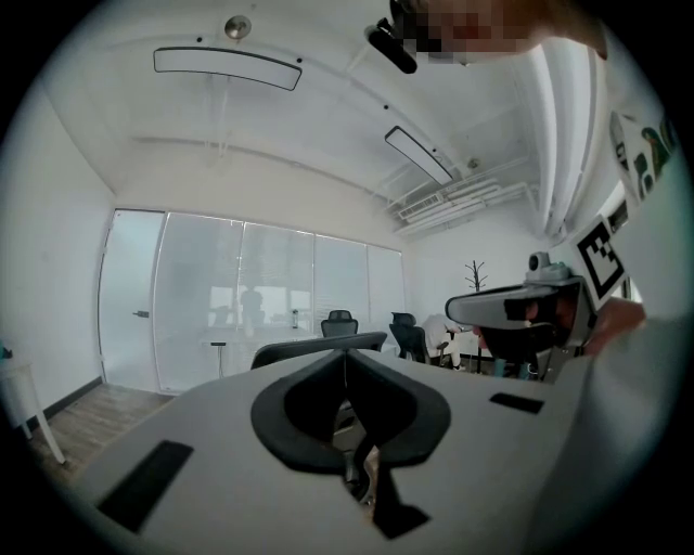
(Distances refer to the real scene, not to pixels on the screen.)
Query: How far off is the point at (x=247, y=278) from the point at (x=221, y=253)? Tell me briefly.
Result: About 0.48 metres, straight-line.
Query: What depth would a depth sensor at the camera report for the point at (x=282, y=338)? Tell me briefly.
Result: It's 1.83 metres away.
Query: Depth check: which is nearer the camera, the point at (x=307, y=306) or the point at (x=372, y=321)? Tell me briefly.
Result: The point at (x=307, y=306), it seems.
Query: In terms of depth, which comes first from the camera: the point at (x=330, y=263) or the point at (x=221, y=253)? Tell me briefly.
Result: The point at (x=221, y=253) sits closer.
